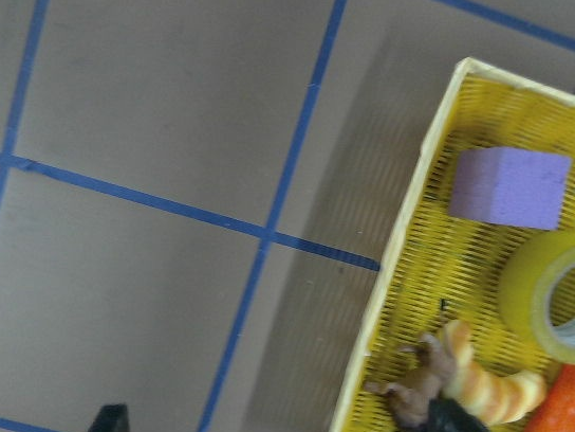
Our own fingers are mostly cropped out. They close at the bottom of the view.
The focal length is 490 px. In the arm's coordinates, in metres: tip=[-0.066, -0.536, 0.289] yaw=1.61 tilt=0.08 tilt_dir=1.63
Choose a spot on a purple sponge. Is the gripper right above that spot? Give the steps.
Purple sponge: at (509, 186)
Where the gripper would land: (231, 268)
Error right in the image ≈ 0.214 m
Error up in the image ≈ 0.070 m
Image right, in the arm's axes = (cos(yaw), sin(yaw)) = (cos(1.61), sin(1.61)) = (-0.039, 0.999)
Image up, in the arm's axes = (-sin(yaw), cos(yaw)) = (-0.999, -0.039)
Move = error right × image right + error up × image up = 0.214 × (-0.039, 0.999) + 0.070 × (-0.999, -0.039) = (-0.078, 0.211) m
Target = tip + move = (-0.066, -0.536) + (-0.078, 0.211) = (-0.144, -0.325) m
Length of the move = √((-0.078)² + 0.211²) = 0.225 m
Lined up (within 0.02 m)? 0.225 ≥ 0.02, so no
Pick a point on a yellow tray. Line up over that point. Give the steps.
Yellow tray: at (440, 256)
Where the gripper would land: (231, 268)
Error right in the image ≈ 0.194 m
Error up in the image ≈ 0.005 m
Image right, in the arm's axes = (cos(yaw), sin(yaw)) = (cos(1.61), sin(1.61)) = (-0.039, 0.999)
Image up, in the arm's axes = (-sin(yaw), cos(yaw)) = (-0.999, -0.039)
Move = error right × image right + error up × image up = 0.194 × (-0.039, 0.999) + 0.005 × (-0.999, -0.039) = (-0.013, 0.194) m
Target = tip + move = (-0.066, -0.536) + (-0.013, 0.194) = (-0.079, -0.342) m
Length of the move = √((-0.013)² + 0.194²) = 0.194 m
Already lined up (within 0.02 m)? 0.194 ≥ 0.02, so no
